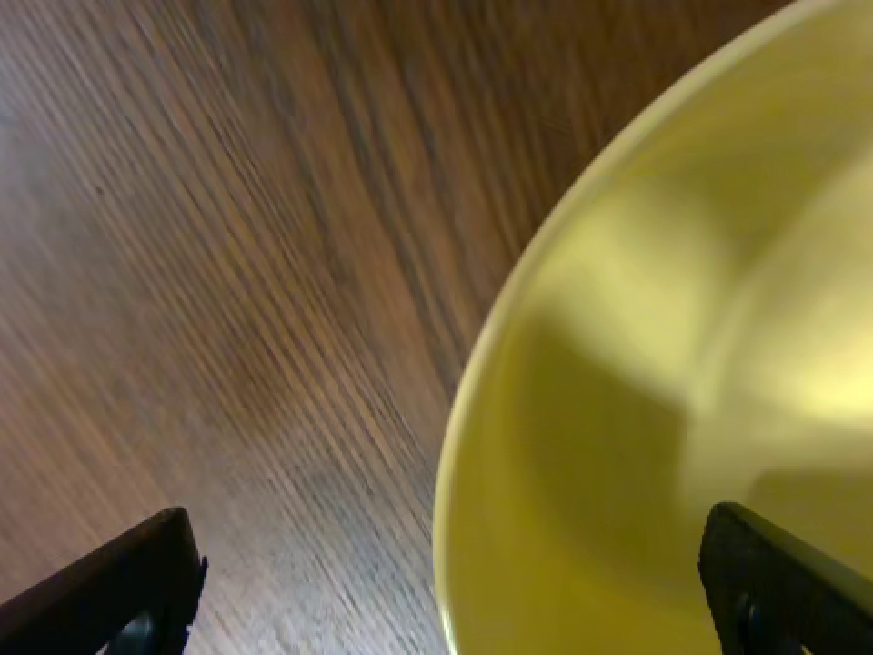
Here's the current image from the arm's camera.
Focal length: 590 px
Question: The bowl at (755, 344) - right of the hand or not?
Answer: Yes.

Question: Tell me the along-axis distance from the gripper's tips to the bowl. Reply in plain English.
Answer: Still 0.022 meters.

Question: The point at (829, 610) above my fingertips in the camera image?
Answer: No.

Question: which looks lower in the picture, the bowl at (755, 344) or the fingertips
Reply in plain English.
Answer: In the picture, the fingertips appear lower than the bowl at (755, 344).

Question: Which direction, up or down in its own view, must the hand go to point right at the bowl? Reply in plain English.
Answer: Needs to go up.

